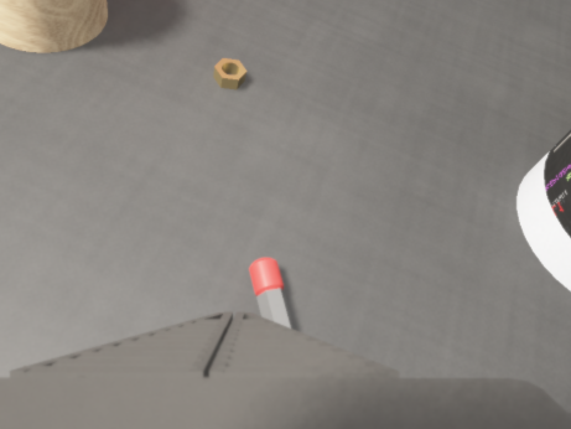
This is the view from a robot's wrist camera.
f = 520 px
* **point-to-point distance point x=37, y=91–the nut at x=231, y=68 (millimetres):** 63
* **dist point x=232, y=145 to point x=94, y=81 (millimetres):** 50
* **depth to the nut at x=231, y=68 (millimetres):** 182
